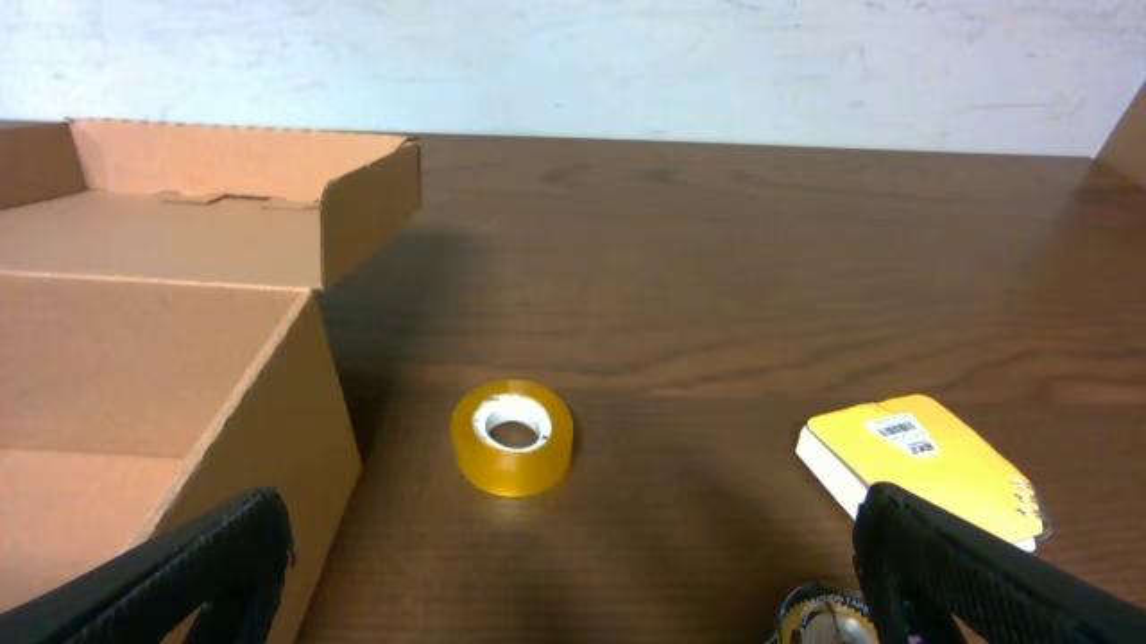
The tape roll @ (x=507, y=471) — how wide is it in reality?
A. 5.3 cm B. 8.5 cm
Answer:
A.
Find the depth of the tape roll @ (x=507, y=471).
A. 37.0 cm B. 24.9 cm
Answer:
B.
